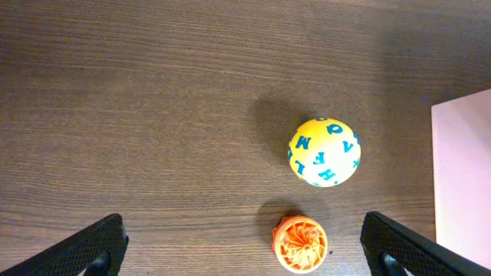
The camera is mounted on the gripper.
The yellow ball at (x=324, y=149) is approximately 6.3 centimeters in width.
